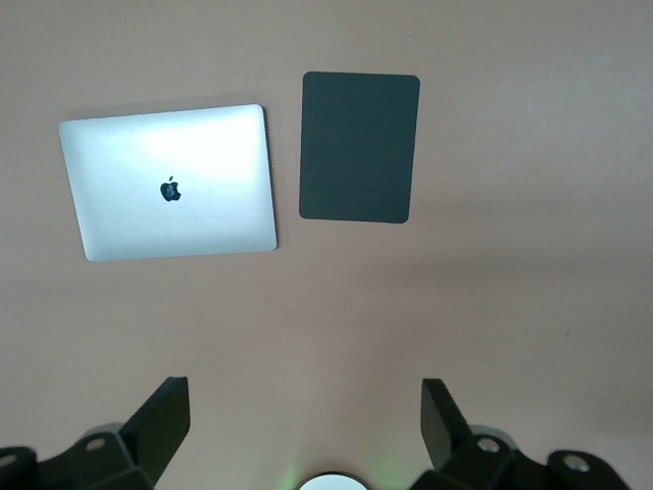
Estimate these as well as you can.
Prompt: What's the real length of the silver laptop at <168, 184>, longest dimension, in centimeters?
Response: 30.4 cm

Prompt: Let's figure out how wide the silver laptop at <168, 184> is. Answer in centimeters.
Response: 20.9 cm

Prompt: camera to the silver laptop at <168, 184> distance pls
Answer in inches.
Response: 23.1 in

